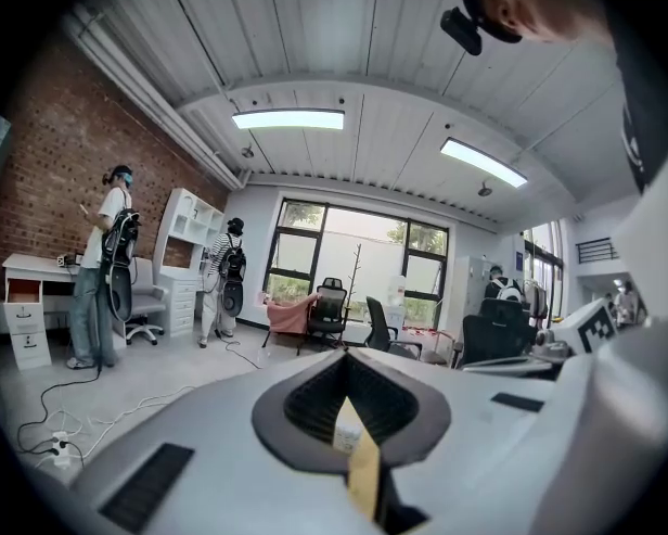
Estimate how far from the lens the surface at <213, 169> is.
about 2.26 meters
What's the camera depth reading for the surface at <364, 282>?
about 3.07 meters
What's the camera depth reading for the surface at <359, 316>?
about 3.01 meters
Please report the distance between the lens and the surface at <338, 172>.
about 2.64 meters
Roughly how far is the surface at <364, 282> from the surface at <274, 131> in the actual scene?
about 2.89 meters
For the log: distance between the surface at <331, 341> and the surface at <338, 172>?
about 2.85 meters
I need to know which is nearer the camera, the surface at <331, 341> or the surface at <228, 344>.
the surface at <228, 344>
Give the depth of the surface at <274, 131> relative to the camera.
about 1.87 meters
